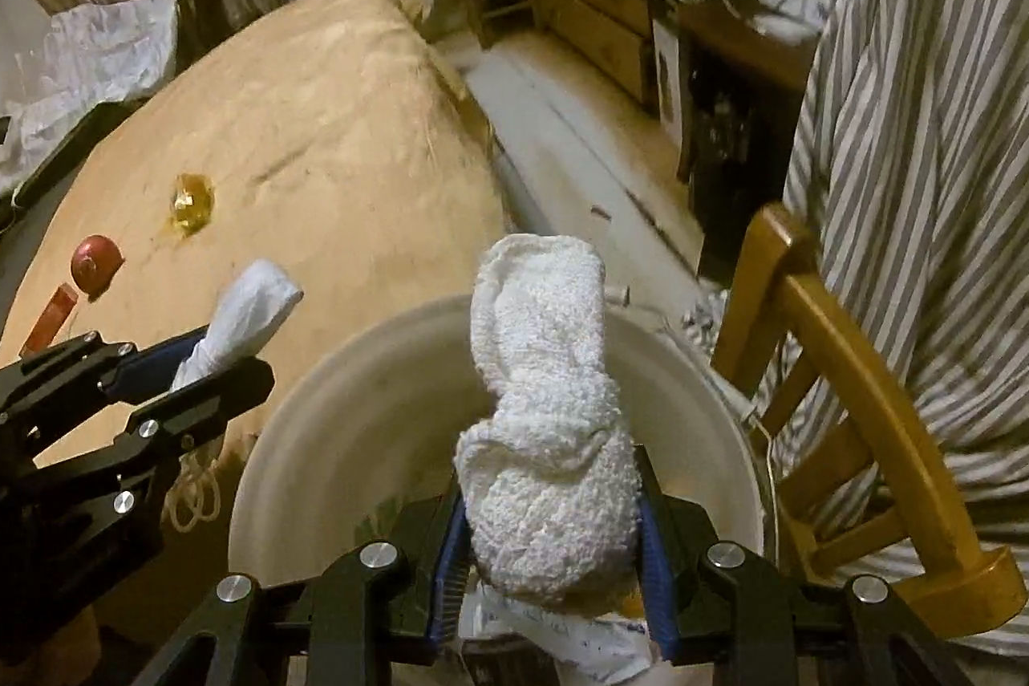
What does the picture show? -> A black gripper holds a bunched white cloth over a pale round bin, with a second gripper holding another white cloth on the left and a wooden chair on the right.
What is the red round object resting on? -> A tan-orange covered surface
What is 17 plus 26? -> 17 plus 26 is 43.
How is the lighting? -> Dim and warm, with dark areas
In the real world, how wide is the knotted white towel rag seen at (546, 432) in millimeters? No need to be exact. -> 36 mm
